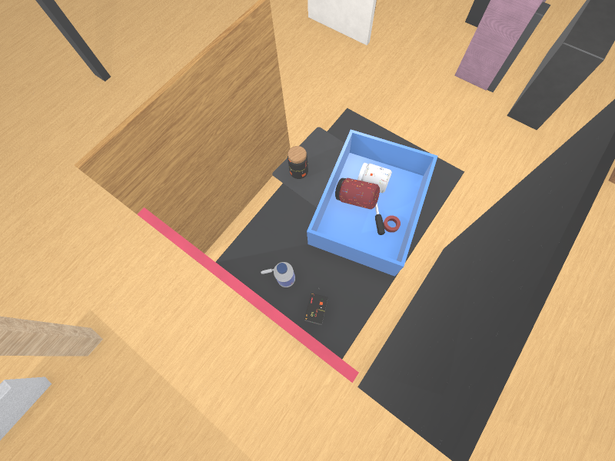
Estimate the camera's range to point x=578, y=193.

59.6 cm

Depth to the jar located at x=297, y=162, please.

108.9 cm

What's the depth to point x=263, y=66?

129.5 cm

